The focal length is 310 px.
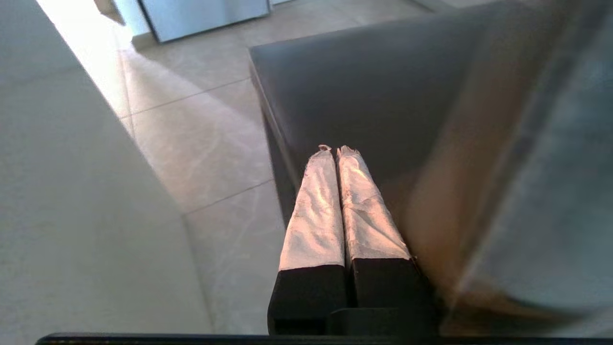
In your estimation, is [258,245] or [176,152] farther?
[176,152]

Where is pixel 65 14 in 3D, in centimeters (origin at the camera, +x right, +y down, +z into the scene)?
(-137.4, -91.7, 172.2)

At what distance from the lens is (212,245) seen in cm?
87.8

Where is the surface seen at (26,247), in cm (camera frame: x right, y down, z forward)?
(-26.7, 6.6, 28.8)

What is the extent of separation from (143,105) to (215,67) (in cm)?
40.2

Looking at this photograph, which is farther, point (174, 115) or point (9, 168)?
point (174, 115)

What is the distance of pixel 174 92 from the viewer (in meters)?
1.387

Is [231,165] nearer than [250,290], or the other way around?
[250,290]

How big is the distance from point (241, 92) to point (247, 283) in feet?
2.969

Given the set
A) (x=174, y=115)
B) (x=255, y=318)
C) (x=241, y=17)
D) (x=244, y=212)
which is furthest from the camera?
(x=241, y=17)

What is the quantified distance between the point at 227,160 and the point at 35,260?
832 millimetres

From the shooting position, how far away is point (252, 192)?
3.296ft

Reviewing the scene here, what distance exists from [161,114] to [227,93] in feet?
0.974

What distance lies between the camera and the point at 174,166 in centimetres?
109.2

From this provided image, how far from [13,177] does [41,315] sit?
5.70 inches

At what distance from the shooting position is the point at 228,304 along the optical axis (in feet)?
2.514

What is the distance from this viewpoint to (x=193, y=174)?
1.066 m

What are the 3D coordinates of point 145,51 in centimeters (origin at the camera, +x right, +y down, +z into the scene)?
(-84.6, -64.6, 158.4)

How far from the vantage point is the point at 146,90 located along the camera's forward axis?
139.7 centimetres

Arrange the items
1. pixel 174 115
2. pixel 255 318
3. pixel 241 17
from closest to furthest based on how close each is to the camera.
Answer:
pixel 255 318 → pixel 174 115 → pixel 241 17

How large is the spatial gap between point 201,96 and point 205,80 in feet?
0.416

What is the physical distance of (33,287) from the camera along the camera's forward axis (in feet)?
0.902

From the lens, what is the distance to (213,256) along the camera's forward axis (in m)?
0.855
